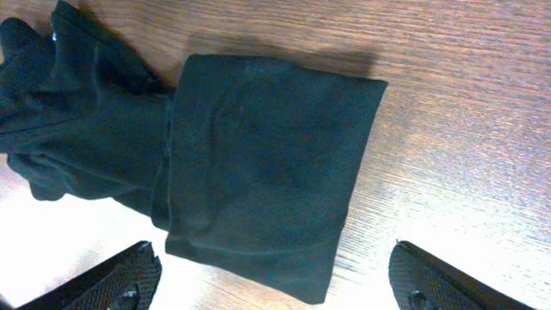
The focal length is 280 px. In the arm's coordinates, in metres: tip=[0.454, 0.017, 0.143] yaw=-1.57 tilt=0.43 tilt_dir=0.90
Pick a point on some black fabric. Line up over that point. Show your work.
Black fabric: pixel (230, 159)
Going straight down, the gripper lands at: (328, 175)
Gap right in the picture ≈ -0.083 m
Gap up in the picture ≈ 0.006 m
Picture right, in the arm's axes = (cos(yaw), sin(yaw)) = (cos(-1.57), sin(-1.57)) = (0.001, -1.000)
Picture up, in the arm's axes = (-sin(yaw), cos(yaw)) = (1.000, 0.001)
Move = gap right × picture right + gap up × picture up = -0.083 × (0.001, -1.000) + 0.006 × (1.000, 0.001) = (0.006, 0.083) m
New position = tip + move = (0.454, 0.017) + (0.006, 0.083) = (0.460, 0.100) m
Length of the move = √(0.006² + 0.083²) = 0.083 m
Lined up already (within 0.02 m)? 0.083 ≥ 0.02, so no
